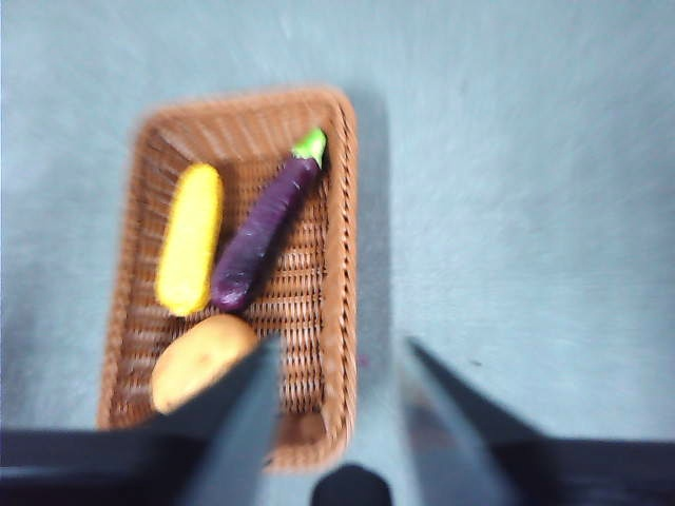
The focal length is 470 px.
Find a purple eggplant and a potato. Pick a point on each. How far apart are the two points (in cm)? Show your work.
Purple eggplant: pixel (249, 255), depth: about 37.0 cm
Potato: pixel (195, 361), depth: about 33.8 cm
Offset in the image plane: about 8.1 cm
Depth offset = 37.0 - 33.8 = 3.2 cm
Distance = sqrt(offset in the image plane^2 + depth offset^2) = sqrt(8.1^2 + 3.2^2) = 8.7 cm
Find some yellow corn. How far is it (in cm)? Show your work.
Location: (193, 227)
Edge pixels: (178, 315), (201, 163)
Apparent size = sqrt((201 - 178)^2 + (315 - 163)^2) = 154 px
Physical size: about 13.1 cm
Distance = focal length * physical size / apparent size = 470 * 13.1 / 154 = 40.0 cm
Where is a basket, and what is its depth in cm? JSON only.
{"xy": [245, 134], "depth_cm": 41.6}
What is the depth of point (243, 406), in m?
0.08
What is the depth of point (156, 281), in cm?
39.9
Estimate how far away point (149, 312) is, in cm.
38.9
